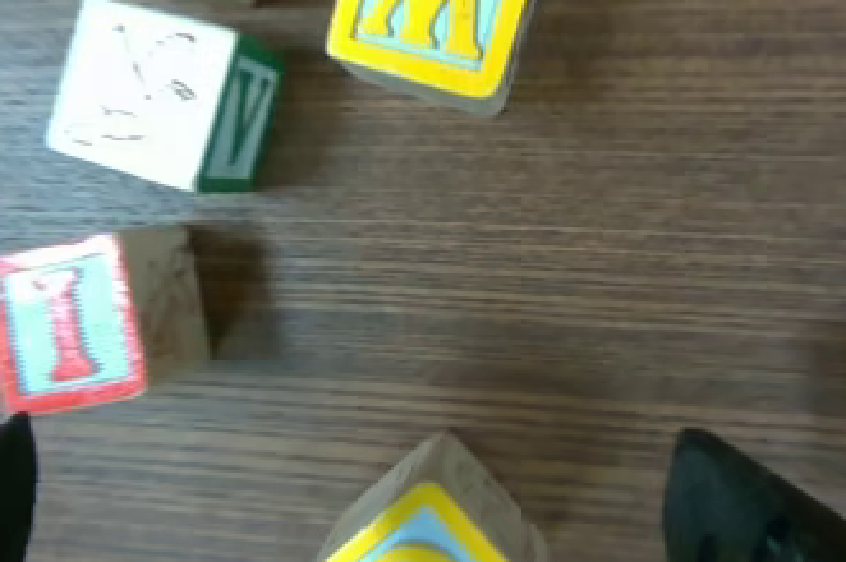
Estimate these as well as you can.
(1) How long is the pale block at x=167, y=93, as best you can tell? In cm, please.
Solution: Approx. 4.1 centimeters.
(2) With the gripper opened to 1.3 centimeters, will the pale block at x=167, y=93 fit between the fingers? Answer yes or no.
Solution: No.
